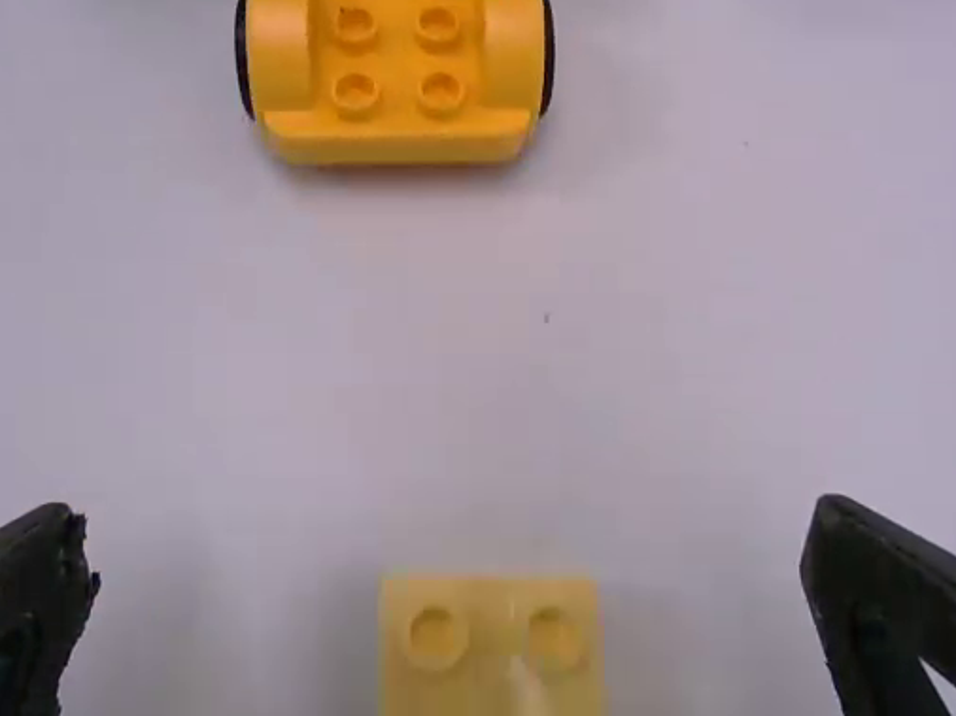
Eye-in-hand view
Straight-line range from the fingertips to the yellow block at column 490, row 641: 0.020 metres.
